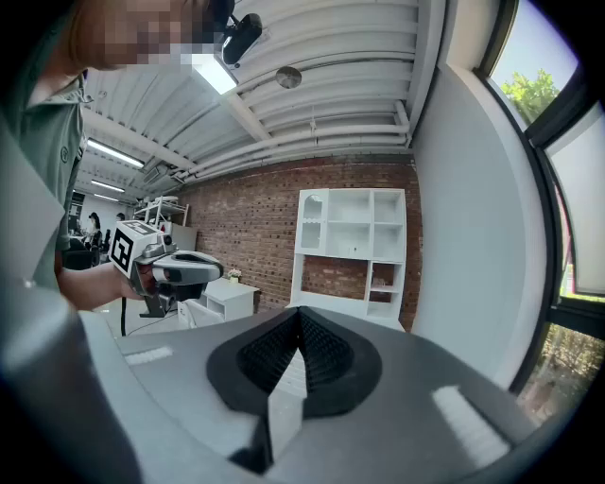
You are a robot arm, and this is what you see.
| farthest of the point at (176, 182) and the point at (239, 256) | The point at (176, 182) |
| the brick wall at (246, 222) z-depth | 2.07 meters |
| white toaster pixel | Not found |
